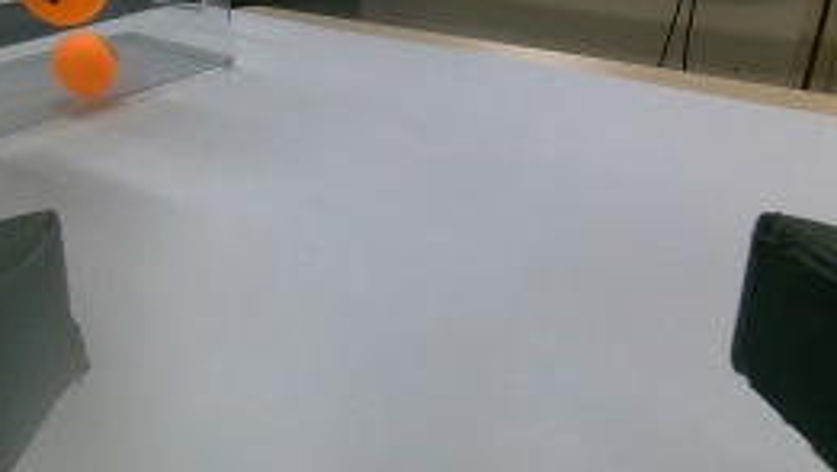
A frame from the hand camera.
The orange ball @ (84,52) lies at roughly 16.4 in from the camera.
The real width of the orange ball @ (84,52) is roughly 1.5 in.
